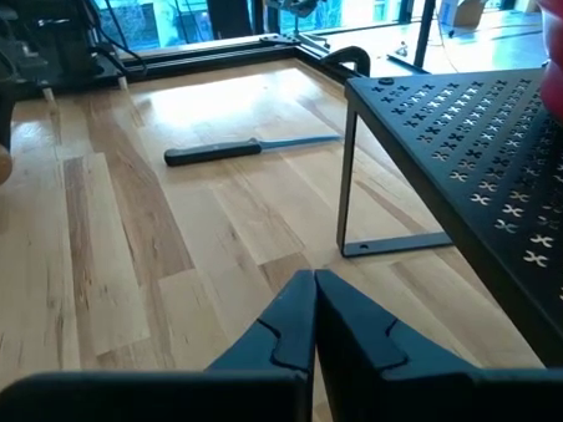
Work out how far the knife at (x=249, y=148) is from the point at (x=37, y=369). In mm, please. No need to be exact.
293
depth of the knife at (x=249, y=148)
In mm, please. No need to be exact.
456
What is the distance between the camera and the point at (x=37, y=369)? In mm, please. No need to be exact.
244
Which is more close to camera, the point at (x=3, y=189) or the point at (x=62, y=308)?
point at (x=62, y=308)
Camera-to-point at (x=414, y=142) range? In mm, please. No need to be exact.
187
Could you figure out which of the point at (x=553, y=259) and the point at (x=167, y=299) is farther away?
point at (x=167, y=299)
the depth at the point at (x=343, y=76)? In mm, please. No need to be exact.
638
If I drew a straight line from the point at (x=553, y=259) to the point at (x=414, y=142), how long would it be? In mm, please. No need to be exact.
82
